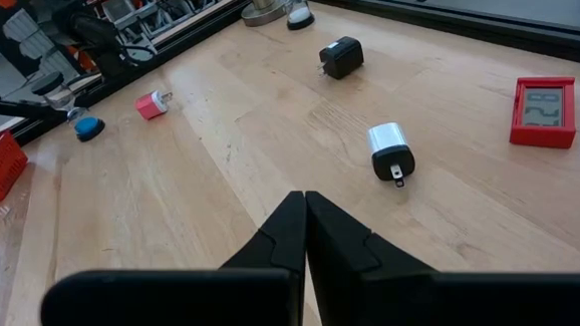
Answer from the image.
Of the silver-and-white plug adapter and the tabletop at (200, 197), which sits deeper in the scene? Answer in a sentence.
Answer:
The tabletop is further.
